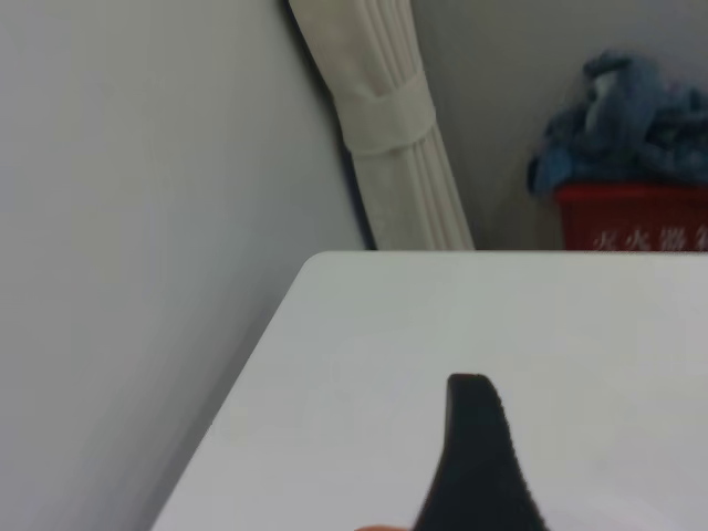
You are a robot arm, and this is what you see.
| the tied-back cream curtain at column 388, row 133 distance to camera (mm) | 971 |
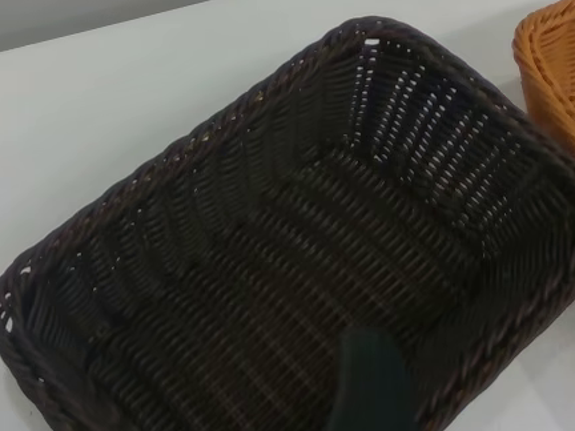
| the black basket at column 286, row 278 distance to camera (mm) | 513 |
